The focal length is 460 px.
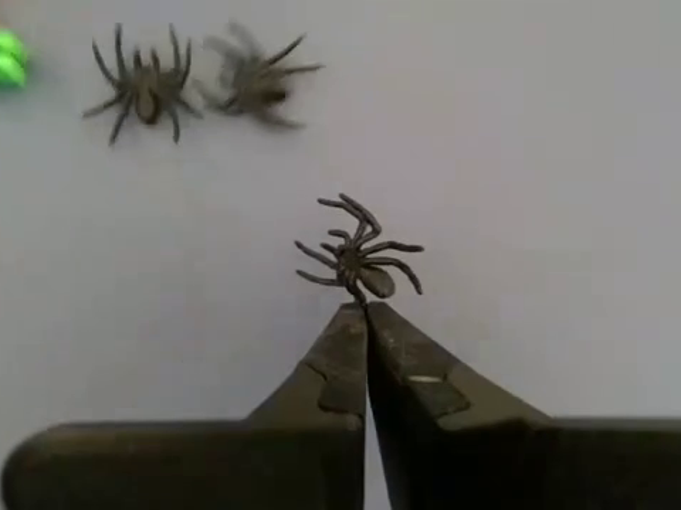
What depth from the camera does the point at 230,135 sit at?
0.130 meters

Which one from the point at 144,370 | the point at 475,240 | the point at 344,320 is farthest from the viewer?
the point at 475,240

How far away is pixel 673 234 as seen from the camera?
0.149 metres

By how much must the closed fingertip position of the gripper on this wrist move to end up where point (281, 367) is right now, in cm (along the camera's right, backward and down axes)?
(-2.1, -1.4, 1.2)

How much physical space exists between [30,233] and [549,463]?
130 mm

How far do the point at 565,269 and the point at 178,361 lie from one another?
0.377ft

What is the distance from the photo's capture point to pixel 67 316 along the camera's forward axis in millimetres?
117

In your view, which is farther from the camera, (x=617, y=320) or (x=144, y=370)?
(x=617, y=320)

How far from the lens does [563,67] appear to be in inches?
5.94

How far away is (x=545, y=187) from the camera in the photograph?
14.4 cm

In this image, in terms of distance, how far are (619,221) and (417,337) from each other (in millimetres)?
98

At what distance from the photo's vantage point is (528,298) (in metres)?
0.138

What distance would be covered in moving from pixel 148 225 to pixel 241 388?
0.051 m

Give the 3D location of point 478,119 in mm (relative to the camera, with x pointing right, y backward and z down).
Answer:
(42, -144, -42)

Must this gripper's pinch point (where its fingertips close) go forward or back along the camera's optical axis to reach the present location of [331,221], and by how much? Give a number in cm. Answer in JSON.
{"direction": "forward", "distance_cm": 2.2}

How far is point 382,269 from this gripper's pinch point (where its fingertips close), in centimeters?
2.3

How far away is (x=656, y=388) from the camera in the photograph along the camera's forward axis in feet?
0.463

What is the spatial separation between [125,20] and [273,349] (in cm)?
10.4

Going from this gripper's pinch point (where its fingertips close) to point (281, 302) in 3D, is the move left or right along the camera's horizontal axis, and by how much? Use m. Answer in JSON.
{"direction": "left", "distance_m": 0.021}

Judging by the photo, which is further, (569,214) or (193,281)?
(569,214)

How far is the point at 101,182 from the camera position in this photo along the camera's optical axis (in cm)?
12.2

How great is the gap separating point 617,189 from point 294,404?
5.25 inches

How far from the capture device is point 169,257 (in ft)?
0.403

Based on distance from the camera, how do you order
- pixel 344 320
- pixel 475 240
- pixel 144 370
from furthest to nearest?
pixel 475 240 → pixel 144 370 → pixel 344 320

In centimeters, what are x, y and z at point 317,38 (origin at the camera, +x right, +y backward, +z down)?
(-0.7, -13.8, -6.5)

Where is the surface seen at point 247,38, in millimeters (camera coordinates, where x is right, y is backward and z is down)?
(-28, -135, -64)
